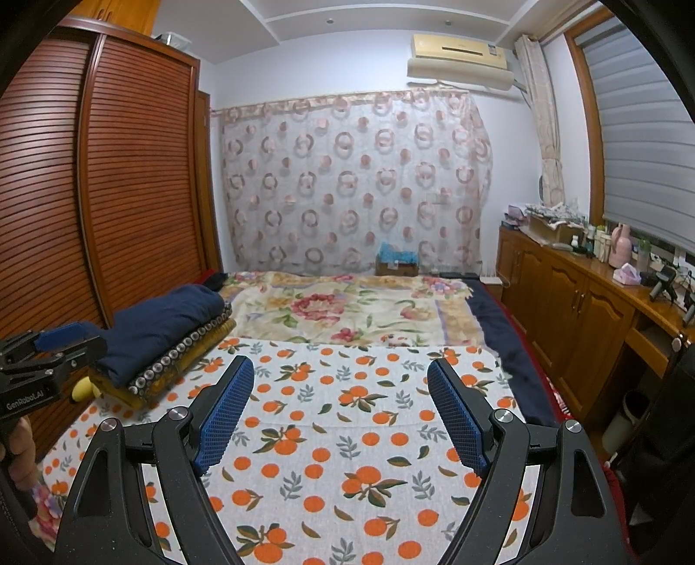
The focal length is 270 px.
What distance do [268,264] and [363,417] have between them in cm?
214.6

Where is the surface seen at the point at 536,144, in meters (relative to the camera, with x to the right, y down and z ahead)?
(1.684, -1.237, 1.578)

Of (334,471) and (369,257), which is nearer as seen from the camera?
(334,471)

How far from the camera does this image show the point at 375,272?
7.243 feet

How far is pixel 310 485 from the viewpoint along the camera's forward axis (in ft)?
0.756

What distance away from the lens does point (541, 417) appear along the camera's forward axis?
503 mm

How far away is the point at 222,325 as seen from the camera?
507 millimetres

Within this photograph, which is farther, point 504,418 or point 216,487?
point 216,487

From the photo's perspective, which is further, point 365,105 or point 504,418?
point 365,105

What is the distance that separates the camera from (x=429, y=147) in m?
1.788

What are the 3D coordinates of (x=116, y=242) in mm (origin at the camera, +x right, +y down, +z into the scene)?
(-856, -178, 753)

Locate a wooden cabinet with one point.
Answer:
(577, 321)

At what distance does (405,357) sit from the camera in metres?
0.430

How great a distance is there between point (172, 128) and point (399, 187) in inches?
64.56

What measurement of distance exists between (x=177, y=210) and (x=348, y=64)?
1.755m

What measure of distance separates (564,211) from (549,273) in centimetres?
46.9

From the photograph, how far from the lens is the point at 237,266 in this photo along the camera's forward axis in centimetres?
237.9

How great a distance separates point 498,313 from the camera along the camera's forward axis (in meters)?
1.053
